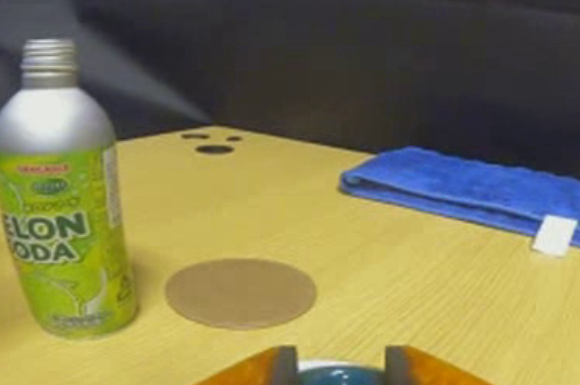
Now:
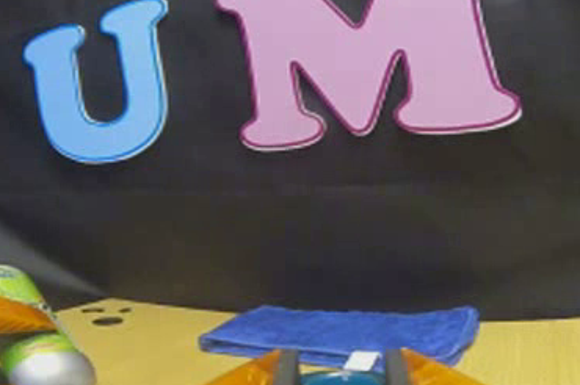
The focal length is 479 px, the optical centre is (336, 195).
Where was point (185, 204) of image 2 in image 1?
[357, 11]
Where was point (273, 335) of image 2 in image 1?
[437, 182]
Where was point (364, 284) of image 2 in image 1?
[558, 135]
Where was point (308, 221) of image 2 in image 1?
[512, 49]
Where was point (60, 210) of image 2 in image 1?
[184, 16]
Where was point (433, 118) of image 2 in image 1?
out of view
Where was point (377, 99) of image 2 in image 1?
out of view
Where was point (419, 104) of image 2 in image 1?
out of view
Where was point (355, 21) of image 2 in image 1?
out of view
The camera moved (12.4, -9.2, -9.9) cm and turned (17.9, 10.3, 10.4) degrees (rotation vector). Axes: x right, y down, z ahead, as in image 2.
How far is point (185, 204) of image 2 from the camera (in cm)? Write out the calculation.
Match in image 1: (357, 11)
Lens distortion: too large to triangulate
Depth: about 73.2 cm
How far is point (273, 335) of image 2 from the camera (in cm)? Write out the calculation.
Match in image 1: (437, 182)
Lens distortion: too large to triangulate
Depth: about 64.1 cm
